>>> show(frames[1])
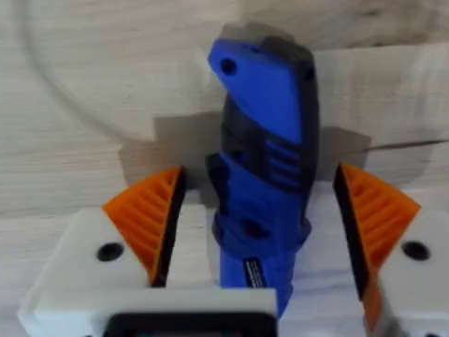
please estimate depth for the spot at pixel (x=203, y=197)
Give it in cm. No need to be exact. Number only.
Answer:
21
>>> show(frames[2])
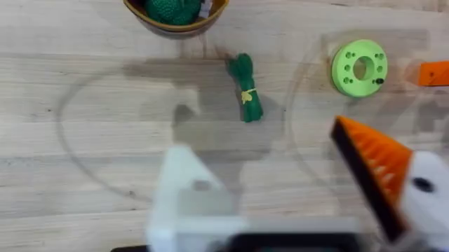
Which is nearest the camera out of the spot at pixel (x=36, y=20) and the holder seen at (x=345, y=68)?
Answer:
spot at pixel (x=36, y=20)
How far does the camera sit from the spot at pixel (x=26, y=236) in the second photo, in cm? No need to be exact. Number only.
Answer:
36
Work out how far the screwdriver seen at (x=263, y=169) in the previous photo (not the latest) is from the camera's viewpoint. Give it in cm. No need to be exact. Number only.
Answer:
15
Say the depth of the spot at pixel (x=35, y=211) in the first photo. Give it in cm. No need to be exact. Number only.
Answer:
22
